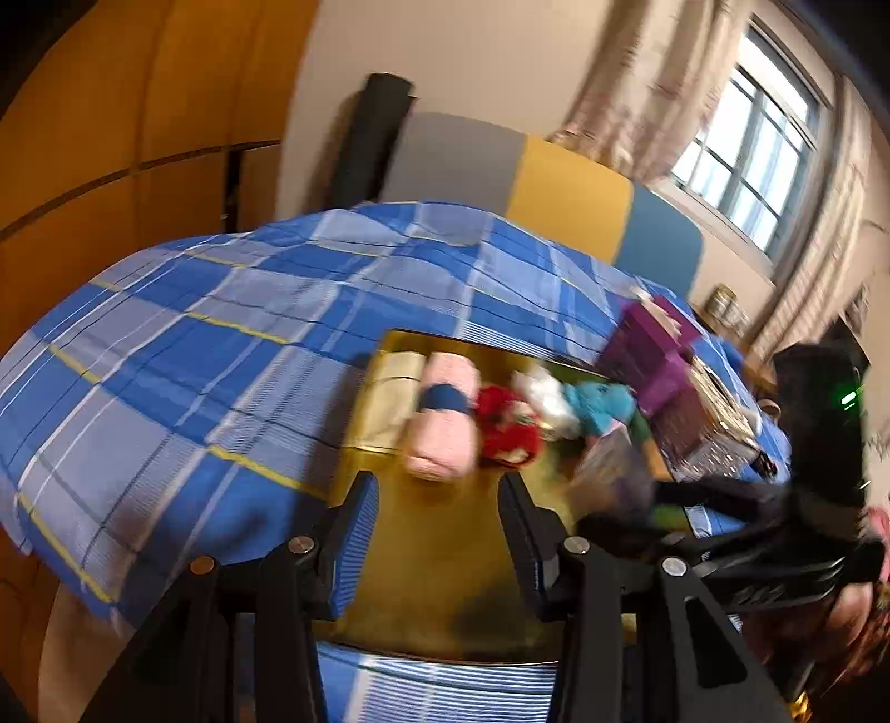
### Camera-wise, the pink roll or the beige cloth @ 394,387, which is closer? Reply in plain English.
The pink roll sits closer.

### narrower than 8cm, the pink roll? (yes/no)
Yes.

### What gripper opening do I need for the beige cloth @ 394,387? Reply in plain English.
I'd estimate 4.6cm.

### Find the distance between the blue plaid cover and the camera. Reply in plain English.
Estimated at 24.0cm.

